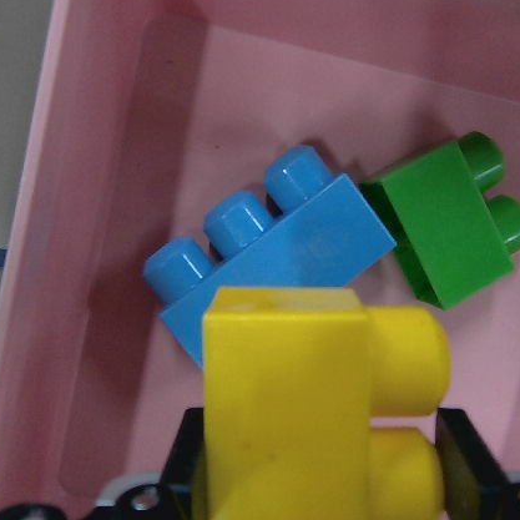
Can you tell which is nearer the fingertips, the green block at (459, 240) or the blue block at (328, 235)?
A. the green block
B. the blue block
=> B
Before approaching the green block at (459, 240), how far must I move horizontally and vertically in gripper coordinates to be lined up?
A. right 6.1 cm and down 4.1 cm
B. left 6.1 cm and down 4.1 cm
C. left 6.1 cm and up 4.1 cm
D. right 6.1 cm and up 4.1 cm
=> D
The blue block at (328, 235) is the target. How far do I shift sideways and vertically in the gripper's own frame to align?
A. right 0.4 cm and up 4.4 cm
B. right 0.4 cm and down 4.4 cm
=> A
